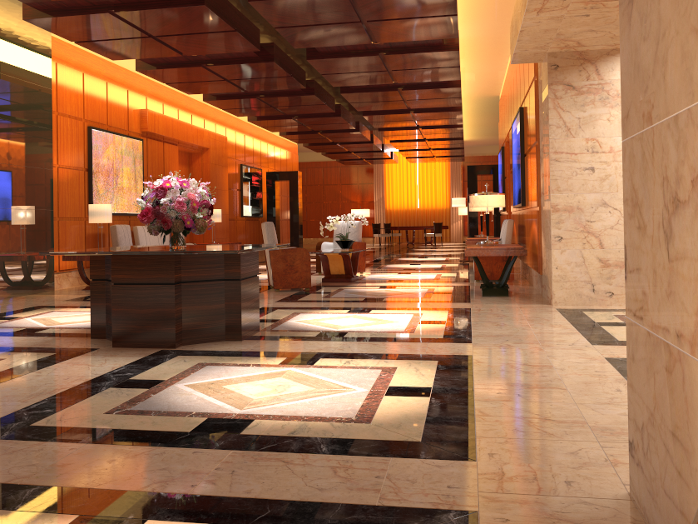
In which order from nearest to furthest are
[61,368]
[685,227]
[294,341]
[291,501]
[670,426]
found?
[685,227], [670,426], [291,501], [61,368], [294,341]

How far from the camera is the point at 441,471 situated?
2816 mm

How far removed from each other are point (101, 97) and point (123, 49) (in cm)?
297

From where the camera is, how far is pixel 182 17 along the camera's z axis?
8.12 metres

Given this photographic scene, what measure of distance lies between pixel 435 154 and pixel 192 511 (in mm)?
24263

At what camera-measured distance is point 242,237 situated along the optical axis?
20137 millimetres

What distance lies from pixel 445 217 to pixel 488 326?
26.3 meters

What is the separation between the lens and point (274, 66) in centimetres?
1079

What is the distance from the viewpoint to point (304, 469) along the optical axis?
2.85m

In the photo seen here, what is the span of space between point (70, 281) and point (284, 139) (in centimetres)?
1437

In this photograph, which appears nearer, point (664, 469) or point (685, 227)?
point (685, 227)

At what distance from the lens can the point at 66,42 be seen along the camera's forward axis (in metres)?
11.2

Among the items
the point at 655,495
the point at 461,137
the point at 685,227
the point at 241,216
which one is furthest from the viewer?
the point at 461,137

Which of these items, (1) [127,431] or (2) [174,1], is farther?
(2) [174,1]

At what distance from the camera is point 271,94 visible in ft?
44.3

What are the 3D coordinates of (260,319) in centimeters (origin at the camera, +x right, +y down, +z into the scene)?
(-87, 56, 724)

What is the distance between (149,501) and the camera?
2527mm

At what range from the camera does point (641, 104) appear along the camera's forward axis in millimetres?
2252

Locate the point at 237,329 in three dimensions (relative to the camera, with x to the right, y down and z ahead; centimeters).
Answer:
(-89, 54, 592)

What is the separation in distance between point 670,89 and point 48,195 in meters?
10.1

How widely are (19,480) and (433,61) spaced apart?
361 inches

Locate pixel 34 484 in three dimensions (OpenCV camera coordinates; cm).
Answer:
(-115, 81, 270)

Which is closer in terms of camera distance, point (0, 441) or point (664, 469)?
point (664, 469)
